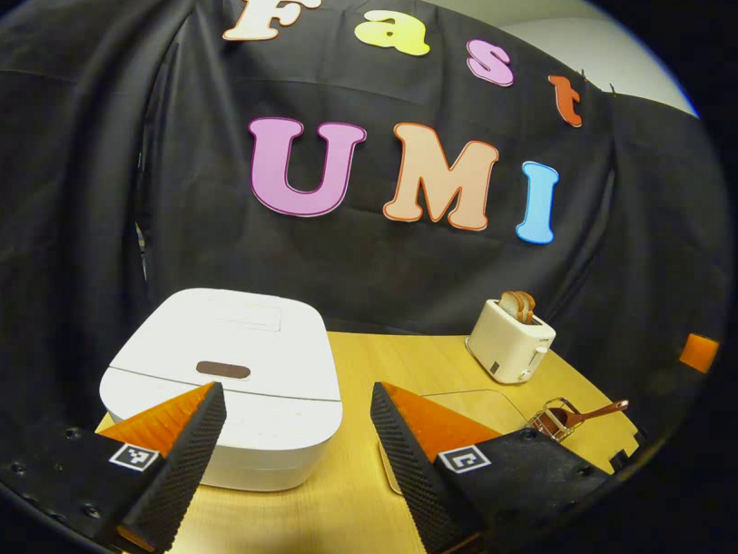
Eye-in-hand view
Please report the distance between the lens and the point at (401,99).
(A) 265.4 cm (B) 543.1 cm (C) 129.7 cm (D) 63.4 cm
D
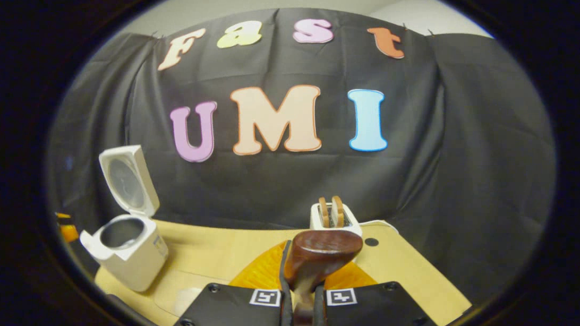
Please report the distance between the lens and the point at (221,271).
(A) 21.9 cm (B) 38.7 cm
B
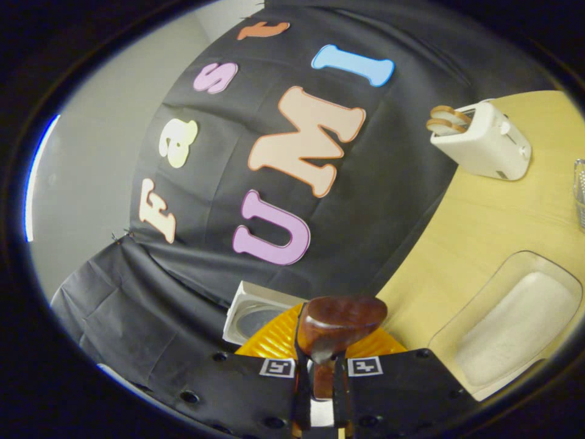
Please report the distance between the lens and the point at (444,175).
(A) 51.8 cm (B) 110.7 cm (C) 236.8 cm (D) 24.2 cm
A
